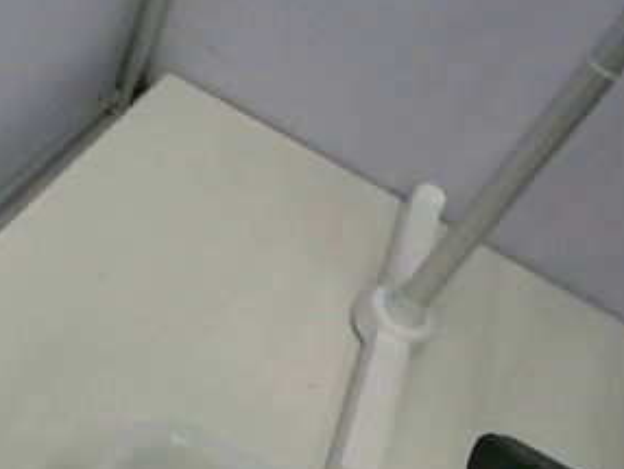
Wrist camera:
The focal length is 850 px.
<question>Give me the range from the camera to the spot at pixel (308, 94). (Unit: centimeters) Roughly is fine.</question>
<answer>80cm</answer>
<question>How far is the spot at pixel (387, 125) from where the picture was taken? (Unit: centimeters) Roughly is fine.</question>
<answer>80cm</answer>
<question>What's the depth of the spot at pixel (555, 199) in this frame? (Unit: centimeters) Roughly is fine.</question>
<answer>79cm</answer>
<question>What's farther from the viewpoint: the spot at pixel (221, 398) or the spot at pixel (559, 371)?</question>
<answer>The spot at pixel (559, 371)</answer>
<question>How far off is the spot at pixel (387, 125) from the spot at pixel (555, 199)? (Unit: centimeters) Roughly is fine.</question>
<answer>16cm</answer>
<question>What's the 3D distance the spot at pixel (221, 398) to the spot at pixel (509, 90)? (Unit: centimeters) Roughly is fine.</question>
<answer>37cm</answer>
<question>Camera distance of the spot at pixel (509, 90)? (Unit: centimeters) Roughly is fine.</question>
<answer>75cm</answer>
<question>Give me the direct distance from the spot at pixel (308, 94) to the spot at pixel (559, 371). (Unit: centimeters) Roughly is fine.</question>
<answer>33cm</answer>
